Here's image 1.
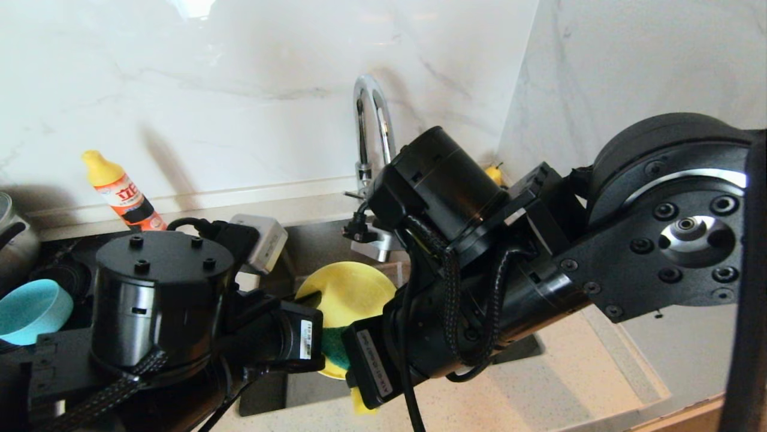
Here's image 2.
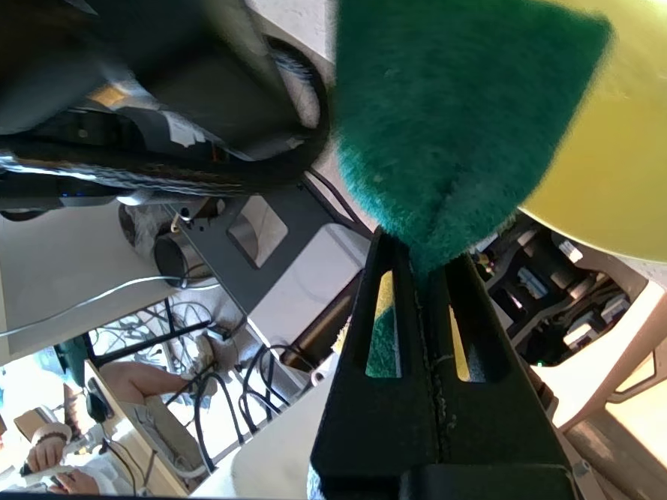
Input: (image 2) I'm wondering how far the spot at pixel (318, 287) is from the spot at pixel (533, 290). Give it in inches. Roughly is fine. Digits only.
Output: 27
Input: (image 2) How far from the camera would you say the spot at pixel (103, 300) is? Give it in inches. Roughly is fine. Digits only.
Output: 66
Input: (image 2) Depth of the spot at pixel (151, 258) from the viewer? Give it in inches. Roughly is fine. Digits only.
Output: 73
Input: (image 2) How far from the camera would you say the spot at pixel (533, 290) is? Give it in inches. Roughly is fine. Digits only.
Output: 39
